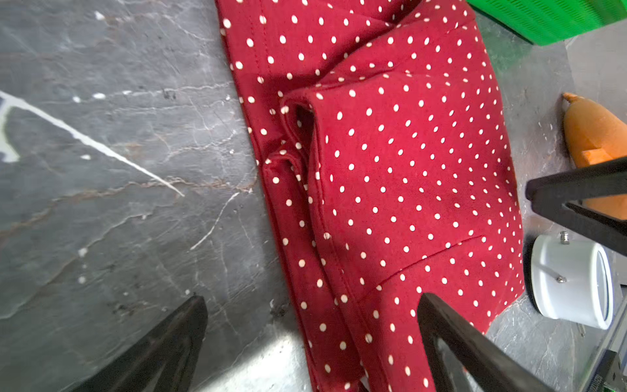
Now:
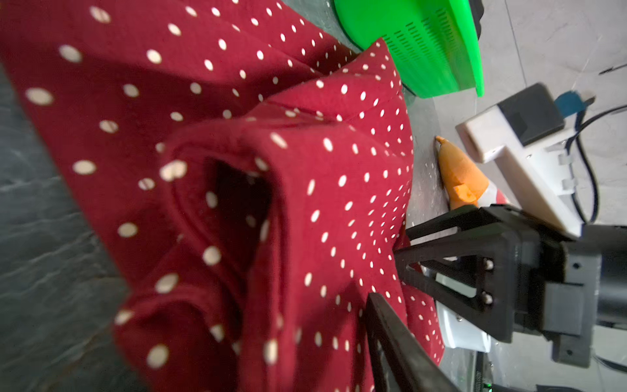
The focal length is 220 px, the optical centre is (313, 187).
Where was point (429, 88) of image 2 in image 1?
[555, 32]
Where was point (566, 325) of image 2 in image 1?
out of view
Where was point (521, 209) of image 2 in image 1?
out of view
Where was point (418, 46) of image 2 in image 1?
out of view
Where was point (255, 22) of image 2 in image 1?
out of view
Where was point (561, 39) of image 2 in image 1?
out of view
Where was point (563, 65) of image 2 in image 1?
out of view
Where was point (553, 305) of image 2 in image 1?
out of view
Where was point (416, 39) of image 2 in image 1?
out of view
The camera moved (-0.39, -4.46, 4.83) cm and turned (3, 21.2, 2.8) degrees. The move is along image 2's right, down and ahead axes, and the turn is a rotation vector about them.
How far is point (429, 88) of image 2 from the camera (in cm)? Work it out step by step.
In image 1: (555, 32)
Lens distortion: small, but non-square pixels can throw off triangulation
Depth ~ 38.0 cm
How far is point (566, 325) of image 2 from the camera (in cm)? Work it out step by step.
In image 1: out of view, so can't triangulate
Depth ~ 11.0 cm
